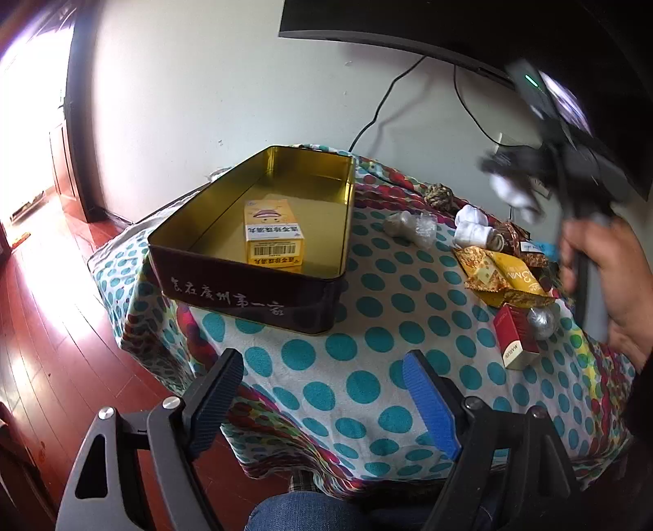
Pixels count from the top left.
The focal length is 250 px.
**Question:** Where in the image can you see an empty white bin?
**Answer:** Can't see any empty white bin

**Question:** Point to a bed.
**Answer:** Bed not found

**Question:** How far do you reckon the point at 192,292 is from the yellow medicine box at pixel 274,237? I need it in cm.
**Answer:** Approximately 8.2 centimeters

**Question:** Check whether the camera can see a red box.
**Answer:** Yes

